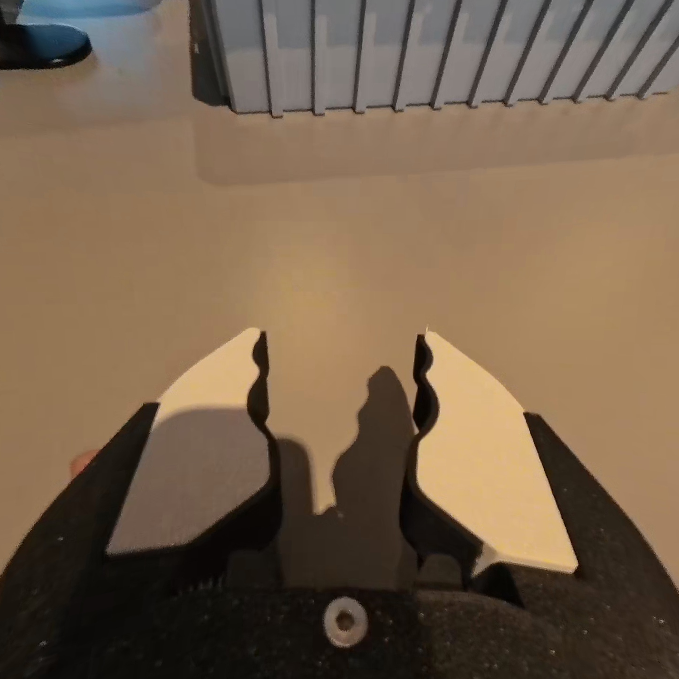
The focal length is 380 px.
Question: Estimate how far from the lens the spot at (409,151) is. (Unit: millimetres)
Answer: 283 millimetres

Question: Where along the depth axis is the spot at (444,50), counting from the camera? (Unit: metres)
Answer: 0.28 metres

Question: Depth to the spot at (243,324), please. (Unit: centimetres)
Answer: 20 centimetres

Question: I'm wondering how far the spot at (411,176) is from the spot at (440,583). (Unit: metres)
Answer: 0.26 metres

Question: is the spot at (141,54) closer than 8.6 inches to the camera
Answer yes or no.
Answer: no

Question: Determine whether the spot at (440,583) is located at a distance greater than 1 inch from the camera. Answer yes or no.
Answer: yes

